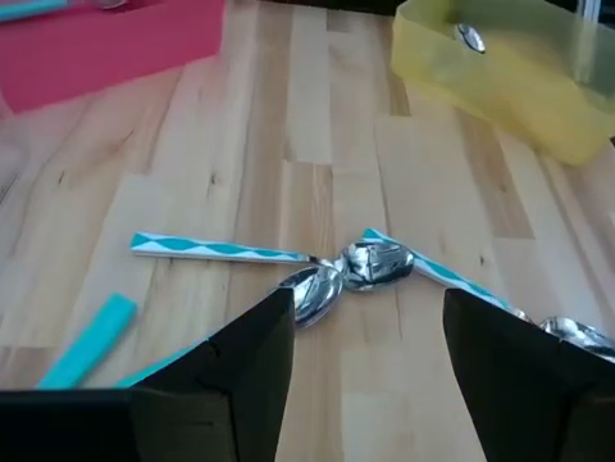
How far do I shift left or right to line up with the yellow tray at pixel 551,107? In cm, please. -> My estimate is 20.0 cm right.
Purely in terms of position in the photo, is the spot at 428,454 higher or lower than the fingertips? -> The spot at 428,454 is lower in the photo.
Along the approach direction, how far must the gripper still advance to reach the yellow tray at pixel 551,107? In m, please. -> Approximately 0.320 m.
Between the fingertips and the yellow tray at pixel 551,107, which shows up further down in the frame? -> In the frame, the fingertips appear further down.
